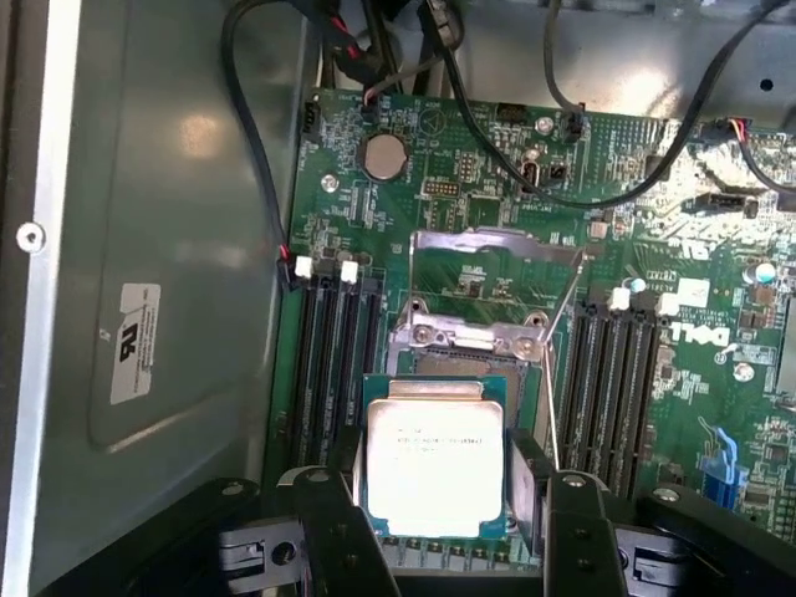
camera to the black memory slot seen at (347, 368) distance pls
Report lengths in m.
0.227 meters
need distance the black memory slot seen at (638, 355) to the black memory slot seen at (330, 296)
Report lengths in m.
0.141 meters
